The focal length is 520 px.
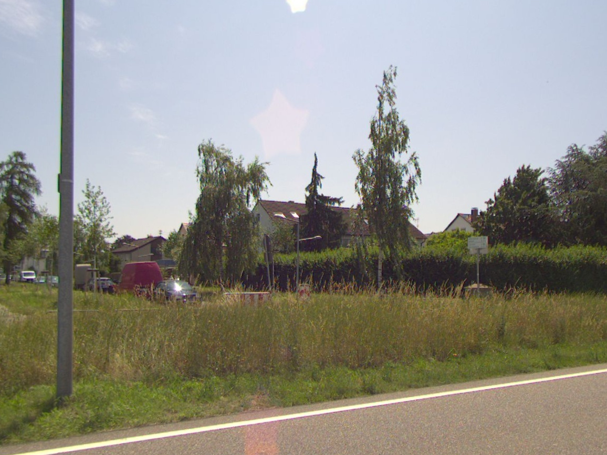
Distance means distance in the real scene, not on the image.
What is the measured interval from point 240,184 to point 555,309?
32342 millimetres

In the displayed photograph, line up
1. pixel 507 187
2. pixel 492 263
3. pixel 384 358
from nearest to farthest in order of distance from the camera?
pixel 384 358 < pixel 492 263 < pixel 507 187

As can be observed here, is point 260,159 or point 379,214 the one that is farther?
point 260,159

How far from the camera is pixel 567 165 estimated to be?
41613mm

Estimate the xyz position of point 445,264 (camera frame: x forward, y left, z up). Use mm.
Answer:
(31445, -8547, -2195)

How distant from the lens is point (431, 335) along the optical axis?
8771 mm

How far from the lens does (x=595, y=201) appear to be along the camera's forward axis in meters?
39.0

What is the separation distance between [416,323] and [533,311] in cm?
336

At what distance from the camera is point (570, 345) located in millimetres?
9780

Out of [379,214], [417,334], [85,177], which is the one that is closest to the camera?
[417,334]

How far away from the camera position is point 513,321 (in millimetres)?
10532

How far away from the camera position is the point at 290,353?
7308 millimetres

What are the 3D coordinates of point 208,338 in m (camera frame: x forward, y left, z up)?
(7.03, 1.32, -1.47)

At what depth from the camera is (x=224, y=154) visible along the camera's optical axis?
139 feet

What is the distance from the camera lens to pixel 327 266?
38.3 metres

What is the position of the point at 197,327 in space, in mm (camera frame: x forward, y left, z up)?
(7016, 1469, -1321)

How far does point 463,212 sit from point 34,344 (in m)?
73.0

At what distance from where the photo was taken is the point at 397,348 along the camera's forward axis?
842 cm

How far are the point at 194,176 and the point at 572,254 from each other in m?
27.4

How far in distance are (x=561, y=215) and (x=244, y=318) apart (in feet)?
137

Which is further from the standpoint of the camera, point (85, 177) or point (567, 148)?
point (567, 148)

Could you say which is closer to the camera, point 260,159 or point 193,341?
point 193,341

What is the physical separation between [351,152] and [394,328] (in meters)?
18.9
